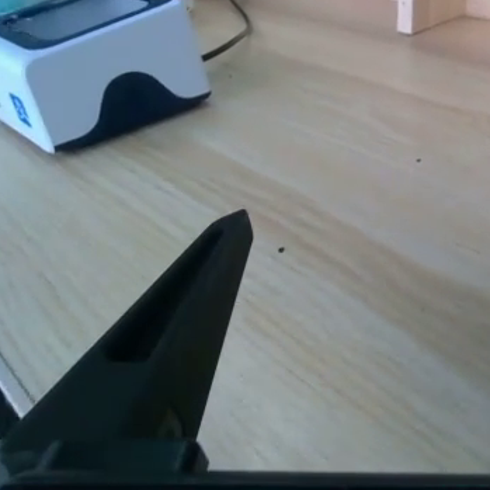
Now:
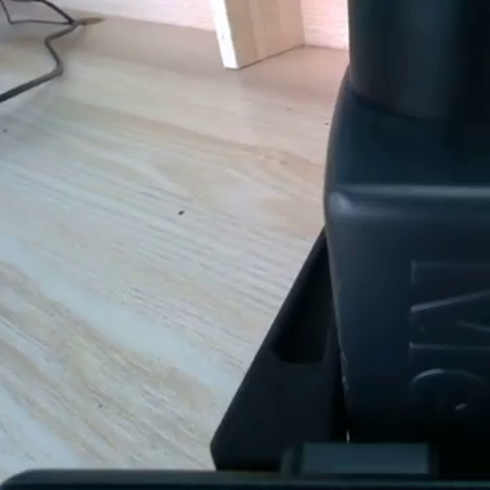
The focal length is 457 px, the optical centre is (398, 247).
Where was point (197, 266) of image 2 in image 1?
[454, 207]
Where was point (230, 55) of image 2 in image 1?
[407, 21]
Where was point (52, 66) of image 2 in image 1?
[243, 21]
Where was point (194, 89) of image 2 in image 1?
[378, 50]
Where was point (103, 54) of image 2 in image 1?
[278, 11]
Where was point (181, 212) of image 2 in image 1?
[419, 160]
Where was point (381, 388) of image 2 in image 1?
moved
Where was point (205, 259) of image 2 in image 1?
[459, 202]
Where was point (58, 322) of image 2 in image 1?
[356, 240]
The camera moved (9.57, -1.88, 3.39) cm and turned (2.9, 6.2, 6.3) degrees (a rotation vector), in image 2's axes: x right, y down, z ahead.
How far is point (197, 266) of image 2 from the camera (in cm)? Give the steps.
Same point in image 1: (454, 207)
Lens distortion: small
Corrected for the turn = (454, 207) rotated by (-2.9, -6.2, -6.3) degrees = (401, 227)
Disparity in x = 401 - 197 = 204 px
Pixels from centre = 401 - 398 = 3 px
Depth = (focal length * move right - pixels from centre * move ahead) / disparity = (457 * 9.57 - 3 * 3.39) / 204 = (4373.49 - 10.17) / 204 = 4363.32 / 204 = 21.4 cm
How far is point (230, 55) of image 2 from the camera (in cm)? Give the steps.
Same point in image 1: (407, 21)
Lens distortion: small
Corrected for the turn = (407, 21) rotated by (-2.9, -6.2, -6.3) degrees = (335, 51)
Disparity in x = 335 - 230 = 105 px
Pixels from centre = 335 - 398 = -63 px
Depth = (focal length * move right - pixels from centre * move ahead) / disparity = (457 * 9.57 - (-63) * 3.39) / 105 = (4373.49 - (-213.57)) / 105 = 4587.06 / 105 = 43.7 cm
